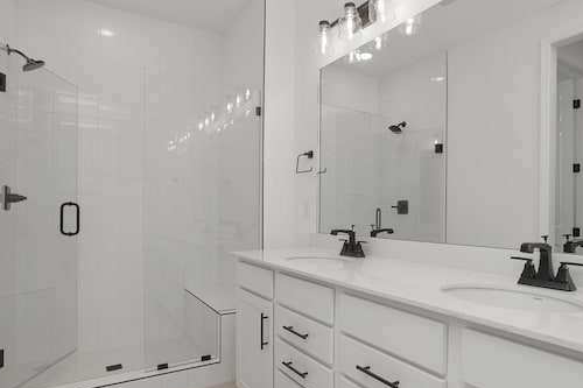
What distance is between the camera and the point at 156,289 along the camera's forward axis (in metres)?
2.64

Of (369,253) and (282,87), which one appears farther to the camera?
(282,87)

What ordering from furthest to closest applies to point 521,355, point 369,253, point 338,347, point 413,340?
1. point 369,253
2. point 338,347
3. point 413,340
4. point 521,355

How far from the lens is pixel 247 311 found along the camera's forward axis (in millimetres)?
1995

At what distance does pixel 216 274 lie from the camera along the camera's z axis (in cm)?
273

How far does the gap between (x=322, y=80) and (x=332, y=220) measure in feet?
2.98

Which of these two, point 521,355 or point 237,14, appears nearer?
point 521,355

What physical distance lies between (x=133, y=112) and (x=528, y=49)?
282cm

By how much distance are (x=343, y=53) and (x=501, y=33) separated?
3.31ft

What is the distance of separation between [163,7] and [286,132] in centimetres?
144

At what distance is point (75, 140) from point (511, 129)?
291cm

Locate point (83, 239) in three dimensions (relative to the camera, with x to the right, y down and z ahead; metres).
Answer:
(-1.59, 0.35, 2.98)

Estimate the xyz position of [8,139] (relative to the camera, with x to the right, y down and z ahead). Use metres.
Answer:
(-1.61, -0.31, 2.26)

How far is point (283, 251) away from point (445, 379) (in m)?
1.42

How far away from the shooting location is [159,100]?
2.65m

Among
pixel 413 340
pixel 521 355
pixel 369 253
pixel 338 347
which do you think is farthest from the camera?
pixel 369 253

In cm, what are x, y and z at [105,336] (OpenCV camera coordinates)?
(-142, 110, 295)

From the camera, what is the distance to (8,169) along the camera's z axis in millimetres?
2266

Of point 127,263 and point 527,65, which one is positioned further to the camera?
point 127,263

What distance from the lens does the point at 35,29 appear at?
2.88m

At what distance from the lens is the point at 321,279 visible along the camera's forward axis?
1351 millimetres

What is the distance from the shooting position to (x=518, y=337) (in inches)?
30.1

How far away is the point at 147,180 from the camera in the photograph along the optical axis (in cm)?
273
